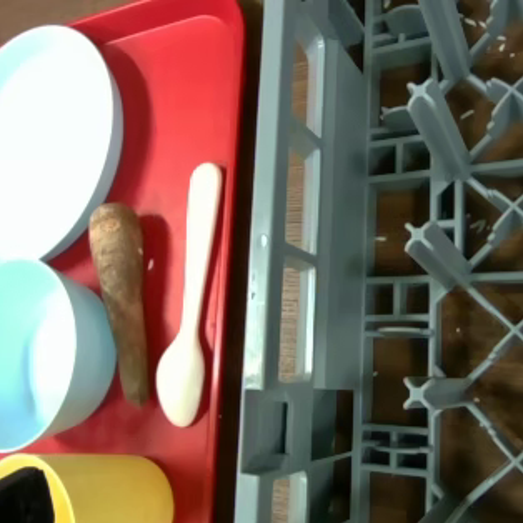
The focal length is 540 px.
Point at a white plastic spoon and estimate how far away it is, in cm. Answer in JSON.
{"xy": [182, 367], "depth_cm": 31.6}
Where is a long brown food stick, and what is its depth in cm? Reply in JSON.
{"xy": [115, 222], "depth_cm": 32.8}
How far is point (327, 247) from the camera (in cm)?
23.9
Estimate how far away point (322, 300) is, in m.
0.232
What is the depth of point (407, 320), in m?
0.261
